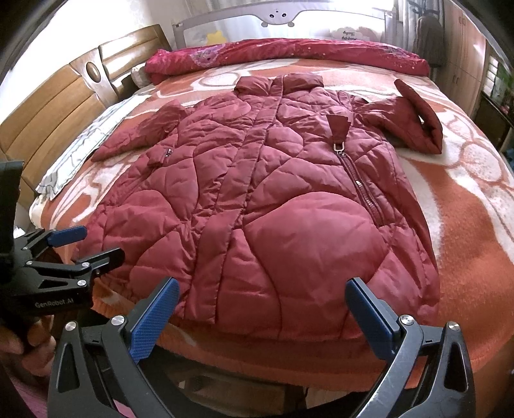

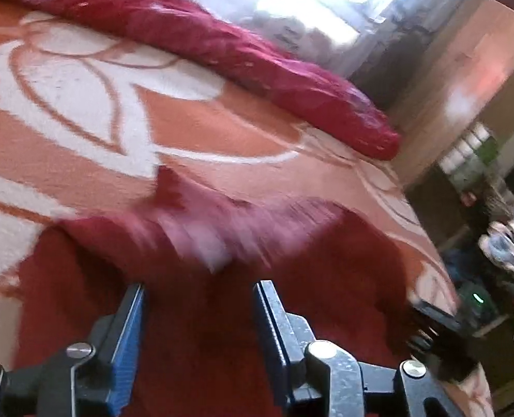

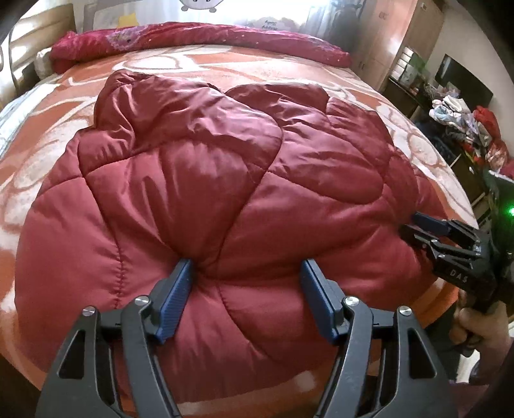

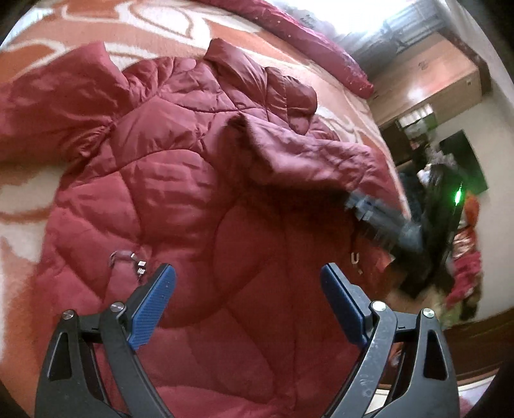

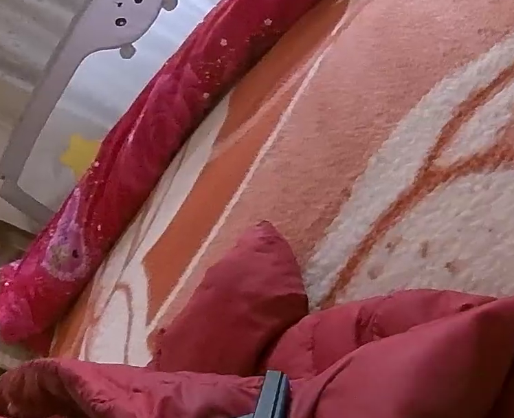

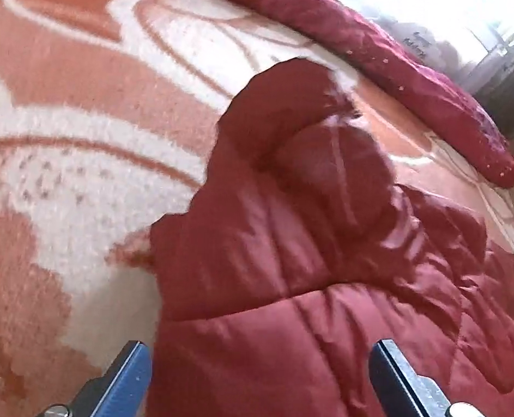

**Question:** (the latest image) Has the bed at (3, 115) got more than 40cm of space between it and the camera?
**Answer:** No

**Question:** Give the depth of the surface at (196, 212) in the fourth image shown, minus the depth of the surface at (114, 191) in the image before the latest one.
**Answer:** -68.1cm

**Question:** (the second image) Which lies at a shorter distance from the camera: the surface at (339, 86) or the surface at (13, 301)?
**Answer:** The surface at (13, 301)

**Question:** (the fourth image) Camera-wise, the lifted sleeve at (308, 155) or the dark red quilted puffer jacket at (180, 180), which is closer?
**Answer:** The dark red quilted puffer jacket

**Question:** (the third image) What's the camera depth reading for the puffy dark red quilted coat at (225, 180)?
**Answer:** 11.9cm

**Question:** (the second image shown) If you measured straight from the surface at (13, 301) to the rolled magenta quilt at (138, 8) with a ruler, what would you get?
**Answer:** 71.8cm

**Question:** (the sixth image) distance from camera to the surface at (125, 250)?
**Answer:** 21.6cm

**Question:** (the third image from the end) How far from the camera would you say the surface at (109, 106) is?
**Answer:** 14.4cm

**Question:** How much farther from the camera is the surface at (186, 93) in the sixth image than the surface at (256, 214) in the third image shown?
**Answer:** 23.8cm

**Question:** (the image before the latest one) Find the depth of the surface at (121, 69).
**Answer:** 132.3cm

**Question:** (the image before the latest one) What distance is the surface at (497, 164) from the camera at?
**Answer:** 19.1cm

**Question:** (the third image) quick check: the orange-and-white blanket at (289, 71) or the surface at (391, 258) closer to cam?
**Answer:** The surface at (391, 258)

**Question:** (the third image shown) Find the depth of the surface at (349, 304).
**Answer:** 7.0cm

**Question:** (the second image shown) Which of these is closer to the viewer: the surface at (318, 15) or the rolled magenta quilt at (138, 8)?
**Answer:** The rolled magenta quilt at (138, 8)

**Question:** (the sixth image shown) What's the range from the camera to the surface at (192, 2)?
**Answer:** 53.7cm

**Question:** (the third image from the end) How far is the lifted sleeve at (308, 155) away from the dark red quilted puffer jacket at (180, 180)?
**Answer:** 14.1cm

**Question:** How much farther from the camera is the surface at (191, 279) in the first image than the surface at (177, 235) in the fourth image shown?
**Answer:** 3.5cm

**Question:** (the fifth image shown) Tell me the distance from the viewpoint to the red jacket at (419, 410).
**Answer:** 7.0cm

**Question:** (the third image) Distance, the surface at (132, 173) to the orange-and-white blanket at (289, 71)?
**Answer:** 71.3cm

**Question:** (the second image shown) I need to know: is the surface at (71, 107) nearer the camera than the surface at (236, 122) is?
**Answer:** Yes

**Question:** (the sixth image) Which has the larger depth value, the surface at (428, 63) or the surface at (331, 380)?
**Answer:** The surface at (428, 63)

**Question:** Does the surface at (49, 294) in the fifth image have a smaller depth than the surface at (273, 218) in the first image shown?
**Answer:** No

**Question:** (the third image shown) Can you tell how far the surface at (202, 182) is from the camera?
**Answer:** 11.7cm

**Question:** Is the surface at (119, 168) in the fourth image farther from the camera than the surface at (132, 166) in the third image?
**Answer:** Yes

